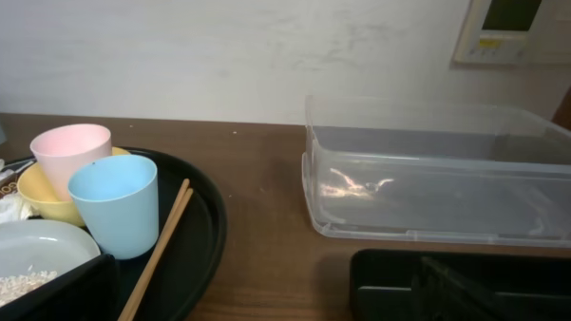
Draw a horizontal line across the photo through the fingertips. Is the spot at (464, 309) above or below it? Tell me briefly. The spot at (464, 309) appears below the fingertips in the photo.
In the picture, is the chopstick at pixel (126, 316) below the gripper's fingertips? Yes.
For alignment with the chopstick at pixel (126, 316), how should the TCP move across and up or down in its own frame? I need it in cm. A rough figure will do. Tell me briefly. You'd go 11 cm left and 14 cm down.
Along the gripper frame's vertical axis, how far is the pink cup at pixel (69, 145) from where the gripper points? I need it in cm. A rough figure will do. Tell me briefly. You'd move 6 cm down.
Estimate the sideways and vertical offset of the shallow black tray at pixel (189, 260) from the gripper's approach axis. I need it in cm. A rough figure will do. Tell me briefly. The gripper should go 8 cm left and 15 cm down.
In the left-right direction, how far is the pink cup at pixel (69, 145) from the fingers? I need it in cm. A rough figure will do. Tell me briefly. Roughly 23 cm left for the pink cup at pixel (69, 145).
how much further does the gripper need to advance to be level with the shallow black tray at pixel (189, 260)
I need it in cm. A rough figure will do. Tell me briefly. 16 cm ahead.
